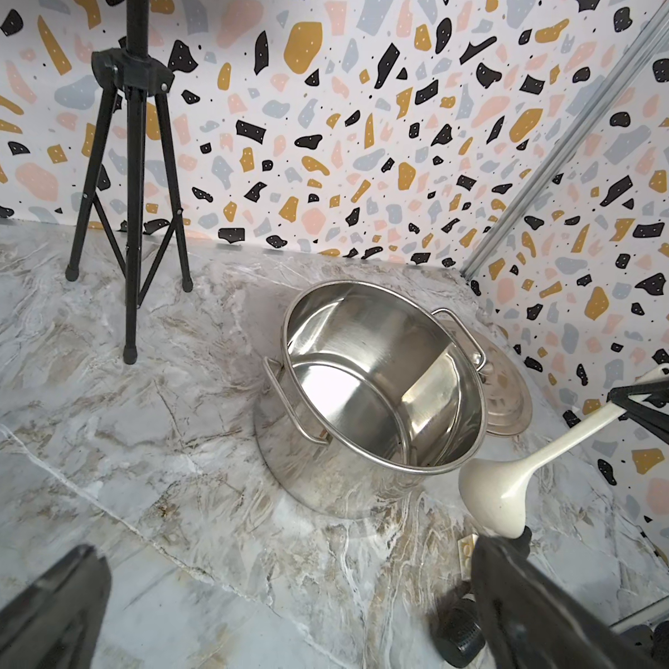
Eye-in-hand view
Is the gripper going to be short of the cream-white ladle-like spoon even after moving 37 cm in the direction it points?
no
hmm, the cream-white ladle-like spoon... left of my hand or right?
right
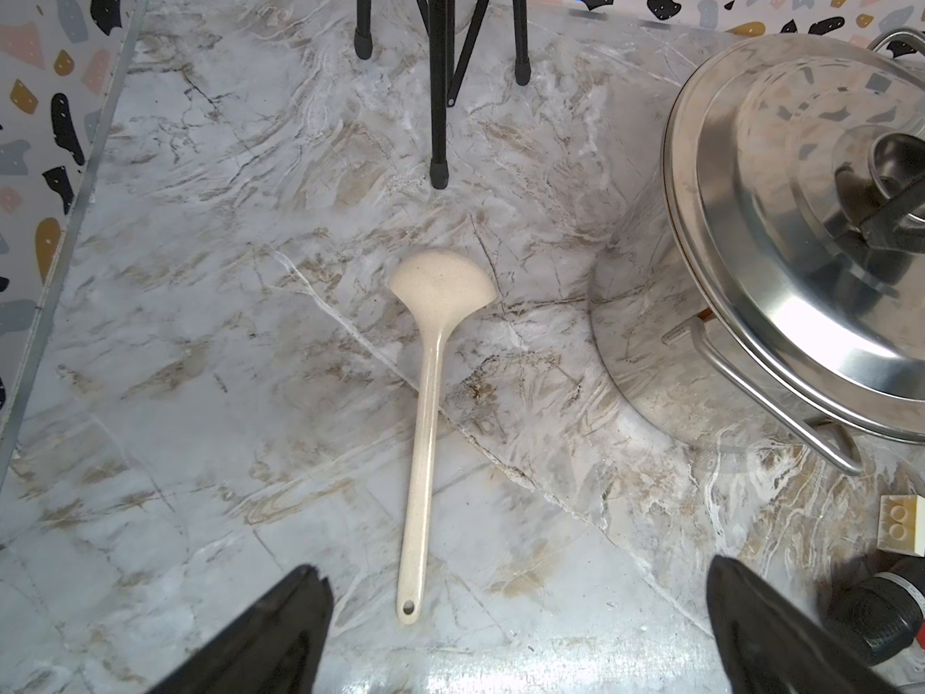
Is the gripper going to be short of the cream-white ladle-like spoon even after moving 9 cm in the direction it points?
yes
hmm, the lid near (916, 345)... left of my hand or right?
right
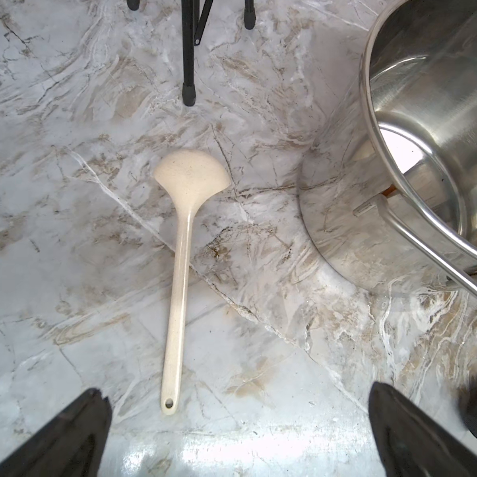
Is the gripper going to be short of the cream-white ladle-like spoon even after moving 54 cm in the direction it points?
no
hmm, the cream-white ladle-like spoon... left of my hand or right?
left
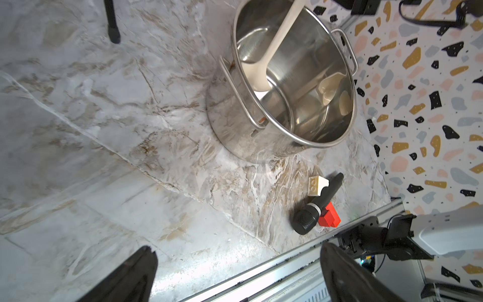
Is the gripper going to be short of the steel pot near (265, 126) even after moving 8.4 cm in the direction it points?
yes
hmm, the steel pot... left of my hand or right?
right
